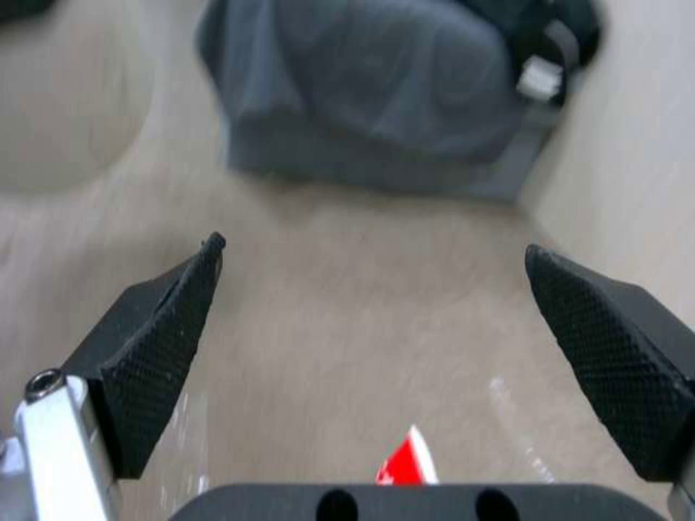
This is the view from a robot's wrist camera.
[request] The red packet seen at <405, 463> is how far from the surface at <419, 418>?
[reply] 4 in
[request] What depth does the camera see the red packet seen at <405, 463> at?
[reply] 11 in
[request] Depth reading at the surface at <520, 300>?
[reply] 23 in
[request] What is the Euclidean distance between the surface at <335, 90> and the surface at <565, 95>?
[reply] 20 in
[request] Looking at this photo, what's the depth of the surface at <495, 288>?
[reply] 23 in
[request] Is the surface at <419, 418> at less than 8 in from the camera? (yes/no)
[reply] No
